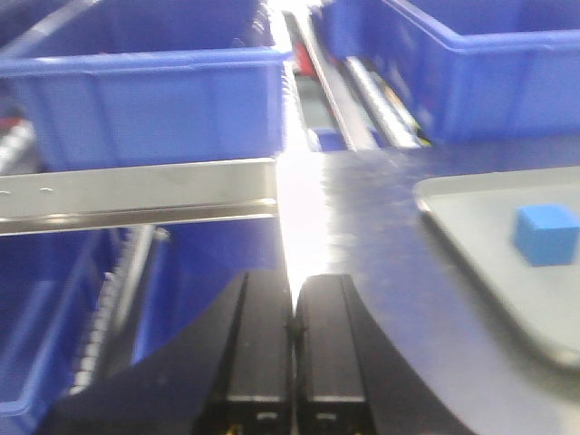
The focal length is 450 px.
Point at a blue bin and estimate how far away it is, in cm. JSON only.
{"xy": [121, 82], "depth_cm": 54.3}
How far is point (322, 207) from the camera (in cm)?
46.9
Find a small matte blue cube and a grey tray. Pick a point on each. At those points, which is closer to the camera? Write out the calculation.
Small matte blue cube: pixel (546, 231), depth ≈ 34.0 cm
Grey tray: pixel (472, 207), depth ≈ 44.4 cm
Depths: 34.0 < 44.4
Closer to the camera: small matte blue cube
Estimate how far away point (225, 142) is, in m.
0.607
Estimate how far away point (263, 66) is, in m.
0.542
